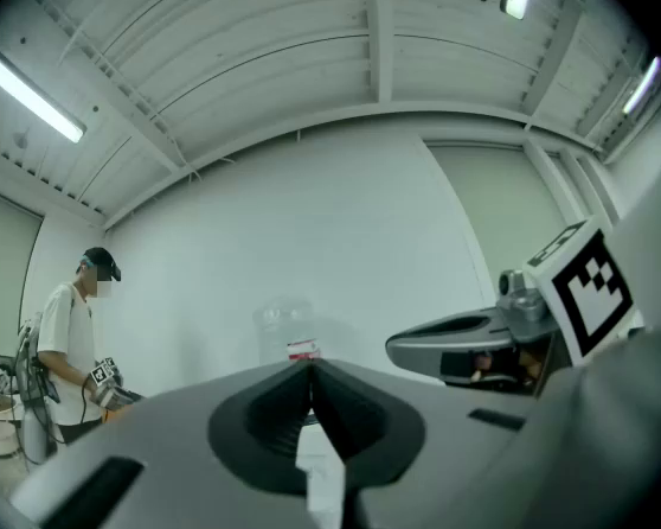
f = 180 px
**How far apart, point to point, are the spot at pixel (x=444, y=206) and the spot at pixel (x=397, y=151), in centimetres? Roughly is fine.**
Roughly 56 cm.

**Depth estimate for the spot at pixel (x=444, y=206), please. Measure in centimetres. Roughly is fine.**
Close to 103 cm.

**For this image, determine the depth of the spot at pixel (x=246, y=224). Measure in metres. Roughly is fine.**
Depth: 1.15 m.

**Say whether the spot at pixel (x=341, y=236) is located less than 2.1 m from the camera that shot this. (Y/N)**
Y

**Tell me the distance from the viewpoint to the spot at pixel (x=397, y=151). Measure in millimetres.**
It's roughly 1202 mm from the lens.

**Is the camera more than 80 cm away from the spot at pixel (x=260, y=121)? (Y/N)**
Y

